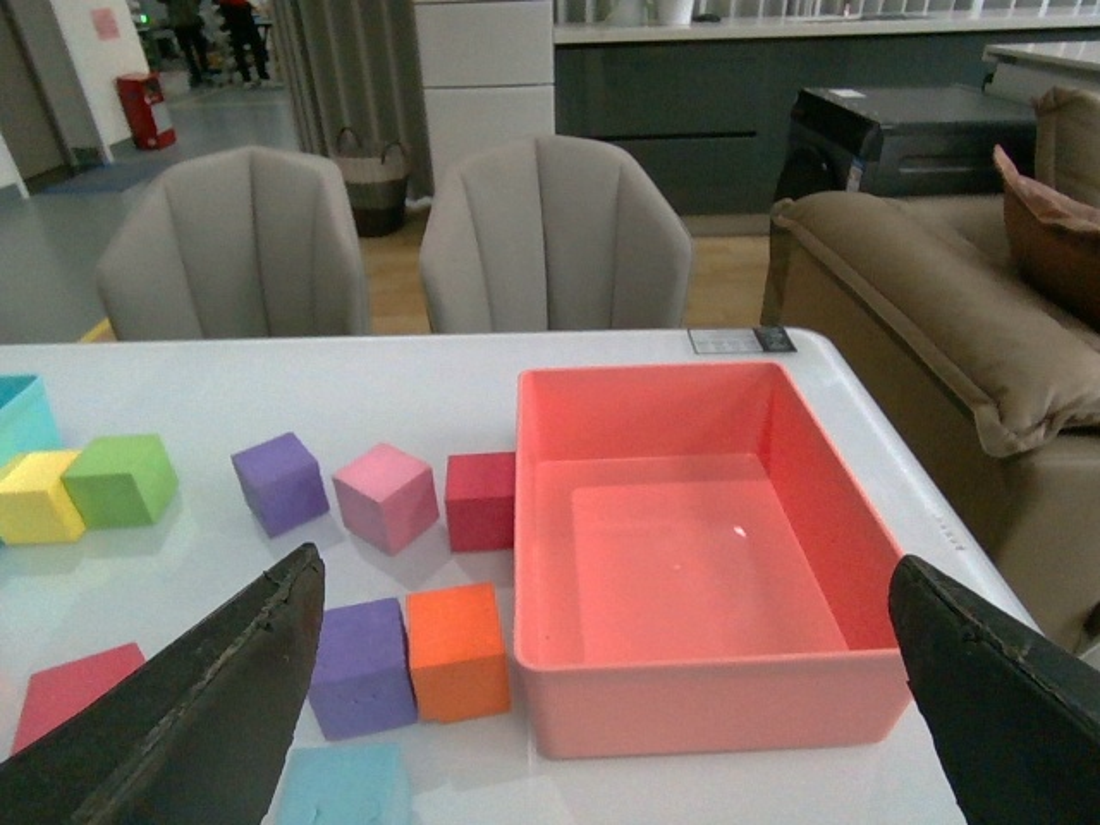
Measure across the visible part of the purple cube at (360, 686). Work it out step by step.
Real size ≈ 8.2 cm
Edge pixels: (347, 607), (368, 732)
Size in the image = √((368 - 347)² + (732 - 607)²) = 127 px
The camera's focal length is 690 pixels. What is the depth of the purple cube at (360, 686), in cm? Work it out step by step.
Distance = focal length × real size / size in the image = 690 × 8.2 / 127 = 44.6 cm
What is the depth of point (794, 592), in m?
0.541
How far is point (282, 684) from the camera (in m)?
0.087
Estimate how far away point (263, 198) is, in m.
1.123
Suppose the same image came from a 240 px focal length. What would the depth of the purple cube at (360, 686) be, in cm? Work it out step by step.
Distance = focal length × real size / size in the image = 240 × 8.2 / 127 = 15.5 cm
